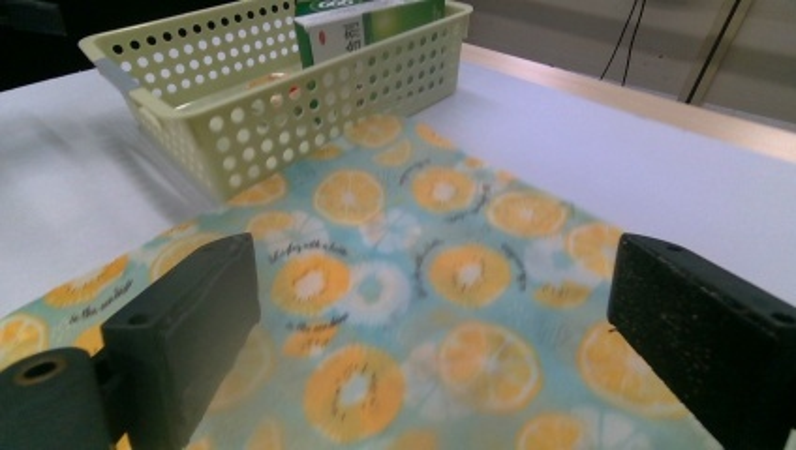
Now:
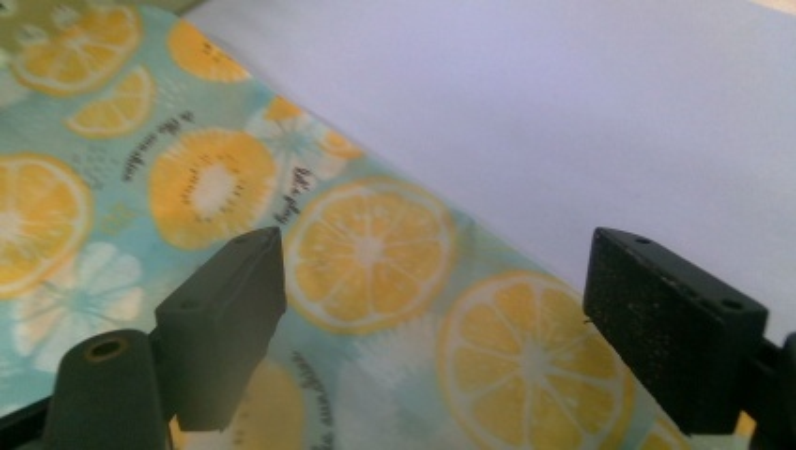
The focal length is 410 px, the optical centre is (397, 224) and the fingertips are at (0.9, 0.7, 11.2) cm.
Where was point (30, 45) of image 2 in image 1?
[350, 128]
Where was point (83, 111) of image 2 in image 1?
[379, 155]
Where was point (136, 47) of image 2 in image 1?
[401, 131]
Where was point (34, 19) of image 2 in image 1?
[350, 119]
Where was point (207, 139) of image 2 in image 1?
[436, 172]
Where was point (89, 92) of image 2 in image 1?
[381, 148]
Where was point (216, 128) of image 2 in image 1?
[440, 167]
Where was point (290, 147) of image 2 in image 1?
[479, 176]
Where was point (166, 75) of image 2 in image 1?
[417, 143]
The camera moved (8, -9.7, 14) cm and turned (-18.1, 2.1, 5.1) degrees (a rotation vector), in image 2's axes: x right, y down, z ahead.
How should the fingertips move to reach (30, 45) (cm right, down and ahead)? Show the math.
Match in image 1: (350, 128)
Lens distortion: small
Corrected for the turn = (350, 128) rotated by (18.1, -2.1, -5.1) degrees = (311, -20)
Disparity in x = 311 − 30 = 281 px
Pixels from centre = 311 − 397 = -86 px
Depth = (focal length × move right − pixels from centre × move ahead) / disparity = (410 × 8 − (-86) × 14) / 281 = (3280 − (-1204)) / 281 = 4484 / 281 = 16.0 cm
Right of the camera = (x − centre x) × depth / focal length = (30 − 397) × 16.0 / 410 = -14.3 cm
Down from the camera = (y − centre y) × depth / focal length = (45 − 224) × 16.0 / 410 = -7.0 cm
From the fingertips = (right, down, depth) − fingertips = (-14.3, -7.0, 16.0) − (0.9, 0.7, 11.2) = (-15.2, -7.7, 4.8) cm
Between the fingers? no
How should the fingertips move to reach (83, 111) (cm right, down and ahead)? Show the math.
Match in image 1: (379, 155)
Lens distortion: small
Corrected for the turn = (379, 155) rotated by (18.1, -2.1, -5.1) degrees = (348, 12)
Disparity in x = 348 − 83 = 265 px
Pixels from centre = 348 − 397 = -49 px
Depth = (focal length × move right − pixels from centre × move ahead) / disparity = (410 × 8 − (-49) × 14) / 265 = (3280 − (-686)) / 265 = 3966 / 265 = 15.0 cm
Right of the camera = (x − centre x) × depth / focal length = (83 − 397) × 15.0 / 410 = -11.5 cm
Down from the camera = (y − centre y) × depth / focal length = (111 − 224) × 15.0 / 410 = -4.1 cm
From the fingertips = (right, down, depth) − fingertips = (-11.5, -4.1, 15.0) − (0.9, 0.7, 11.2) = (-12.4, -4.8, 3.8) cm
Between the fingers? no
